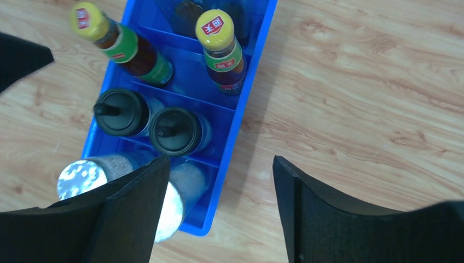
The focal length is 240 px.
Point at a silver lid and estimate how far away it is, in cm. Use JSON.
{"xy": [82, 176], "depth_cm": 24.8}
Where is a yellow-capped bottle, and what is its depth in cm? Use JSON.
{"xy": [126, 47], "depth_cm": 25.3}
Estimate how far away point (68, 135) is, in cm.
41.5
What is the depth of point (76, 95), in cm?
41.6
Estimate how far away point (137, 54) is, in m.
0.274
